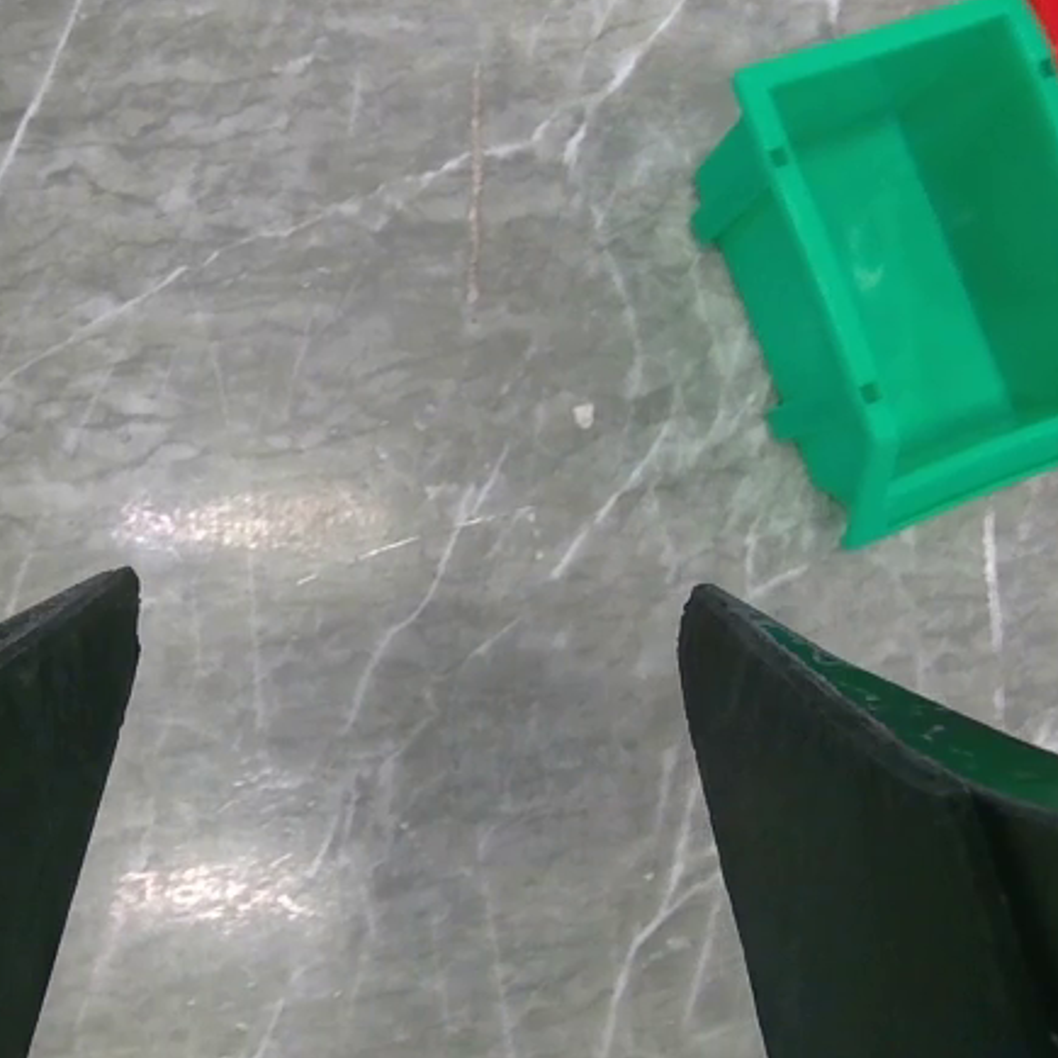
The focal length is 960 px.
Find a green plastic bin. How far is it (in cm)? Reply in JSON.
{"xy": [910, 210], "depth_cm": 42.0}
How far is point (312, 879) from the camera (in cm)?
37.2
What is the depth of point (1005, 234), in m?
0.386
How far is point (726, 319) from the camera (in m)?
0.409
